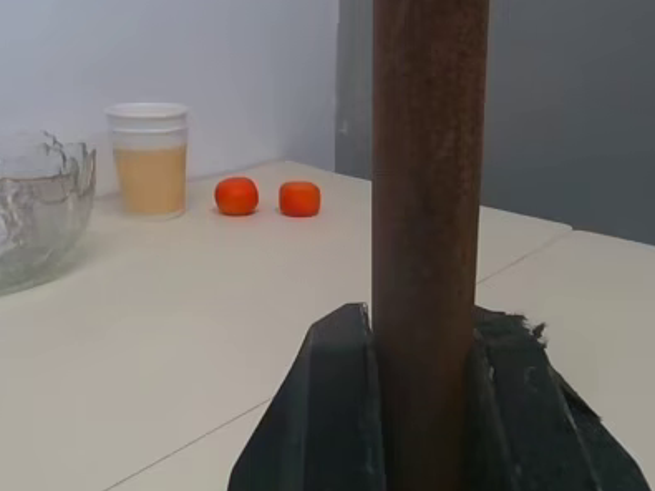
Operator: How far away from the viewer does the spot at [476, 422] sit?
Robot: Around 0.071 m.
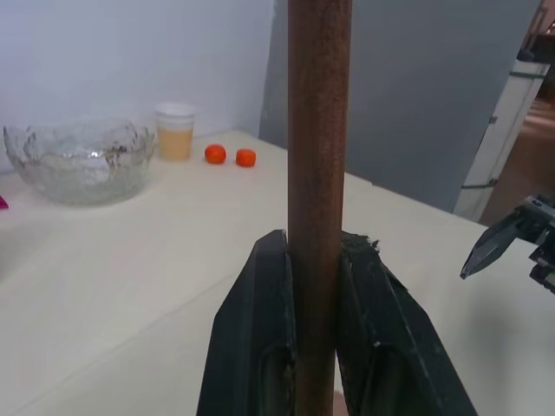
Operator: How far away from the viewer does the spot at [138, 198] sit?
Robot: Around 0.535 m.
